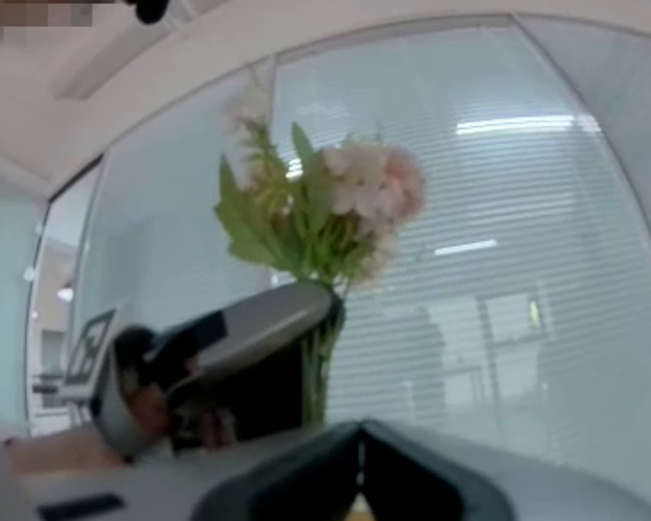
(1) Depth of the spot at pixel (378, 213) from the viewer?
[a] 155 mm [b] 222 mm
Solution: a
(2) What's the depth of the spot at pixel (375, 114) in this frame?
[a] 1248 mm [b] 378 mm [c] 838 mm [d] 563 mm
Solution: c
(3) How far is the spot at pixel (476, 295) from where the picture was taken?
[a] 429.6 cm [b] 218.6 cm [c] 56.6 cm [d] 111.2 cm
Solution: c
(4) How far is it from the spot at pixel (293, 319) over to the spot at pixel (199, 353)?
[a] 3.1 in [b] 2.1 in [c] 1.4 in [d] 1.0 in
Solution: b
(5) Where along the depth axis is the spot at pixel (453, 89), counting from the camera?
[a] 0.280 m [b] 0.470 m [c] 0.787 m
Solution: c
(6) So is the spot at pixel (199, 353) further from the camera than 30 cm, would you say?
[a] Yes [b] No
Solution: b
